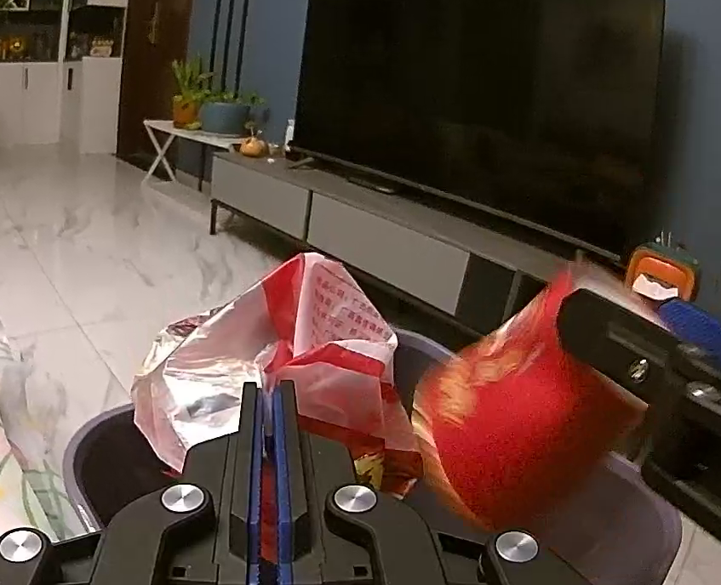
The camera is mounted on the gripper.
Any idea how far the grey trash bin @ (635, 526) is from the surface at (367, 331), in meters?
Close to 0.186 meters.
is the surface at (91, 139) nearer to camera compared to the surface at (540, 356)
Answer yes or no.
no
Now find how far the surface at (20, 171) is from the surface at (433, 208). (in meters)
I get 2.810 meters.
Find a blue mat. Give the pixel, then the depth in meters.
I don't see the blue mat anywhere in the frame.
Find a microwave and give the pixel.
I'd need a view that shows the microwave, and this one doesn't.
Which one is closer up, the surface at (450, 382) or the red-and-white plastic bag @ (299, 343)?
The closer one is the red-and-white plastic bag @ (299, 343).
